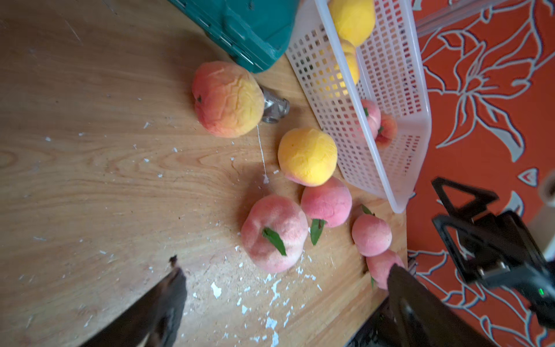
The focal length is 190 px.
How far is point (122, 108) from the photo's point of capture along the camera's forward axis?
0.211 meters

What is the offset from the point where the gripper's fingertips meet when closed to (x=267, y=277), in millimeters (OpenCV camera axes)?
(-23, 134, 255)

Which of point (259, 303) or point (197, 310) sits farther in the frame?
point (259, 303)

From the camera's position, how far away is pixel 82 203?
18.4 centimetres

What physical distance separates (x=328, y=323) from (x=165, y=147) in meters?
0.476

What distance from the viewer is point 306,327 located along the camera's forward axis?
0.401 meters

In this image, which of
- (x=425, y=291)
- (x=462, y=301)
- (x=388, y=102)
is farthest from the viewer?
(x=462, y=301)

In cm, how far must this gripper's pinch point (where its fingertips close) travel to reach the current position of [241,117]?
15.7

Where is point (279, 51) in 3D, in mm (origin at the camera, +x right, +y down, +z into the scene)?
(-1, -129, 230)

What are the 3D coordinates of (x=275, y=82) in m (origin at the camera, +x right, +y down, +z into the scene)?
(-0.008, -0.130, 0.317)

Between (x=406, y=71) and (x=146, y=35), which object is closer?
(x=146, y=35)

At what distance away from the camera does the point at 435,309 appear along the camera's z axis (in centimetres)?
6.6

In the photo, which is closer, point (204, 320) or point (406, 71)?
point (204, 320)

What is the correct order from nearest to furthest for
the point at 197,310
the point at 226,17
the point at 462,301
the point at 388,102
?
the point at 226,17 < the point at 197,310 < the point at 388,102 < the point at 462,301

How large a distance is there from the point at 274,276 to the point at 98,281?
0.256 meters

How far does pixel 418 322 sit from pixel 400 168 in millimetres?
440

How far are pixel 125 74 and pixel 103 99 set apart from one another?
0.035 m

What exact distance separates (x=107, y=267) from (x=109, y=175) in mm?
86

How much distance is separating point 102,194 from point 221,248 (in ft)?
0.517

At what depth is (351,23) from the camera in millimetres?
321

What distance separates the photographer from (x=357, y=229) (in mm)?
438

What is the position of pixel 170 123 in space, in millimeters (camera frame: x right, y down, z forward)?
(-139, -52, 245)

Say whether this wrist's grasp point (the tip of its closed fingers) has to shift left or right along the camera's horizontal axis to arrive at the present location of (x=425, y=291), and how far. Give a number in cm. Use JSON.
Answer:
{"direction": "right", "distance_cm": 5.5}

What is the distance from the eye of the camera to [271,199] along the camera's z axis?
27.2 centimetres

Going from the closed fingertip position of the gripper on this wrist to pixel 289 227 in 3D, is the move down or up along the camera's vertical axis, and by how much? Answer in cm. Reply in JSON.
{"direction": "down", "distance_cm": 2.2}

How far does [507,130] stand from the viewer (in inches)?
19.82

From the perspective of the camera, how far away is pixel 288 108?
0.961 feet
